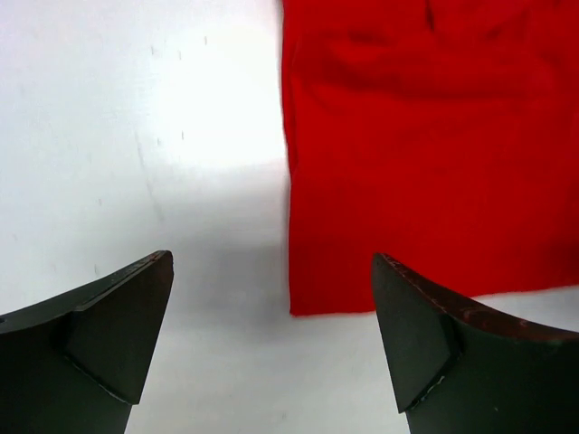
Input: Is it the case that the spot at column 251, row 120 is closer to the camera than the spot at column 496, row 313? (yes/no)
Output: No.
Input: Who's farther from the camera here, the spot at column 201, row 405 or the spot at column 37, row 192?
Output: The spot at column 201, row 405.
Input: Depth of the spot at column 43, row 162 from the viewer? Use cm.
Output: About 24.7 cm.
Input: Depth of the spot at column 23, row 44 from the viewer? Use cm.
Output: About 23.4 cm.
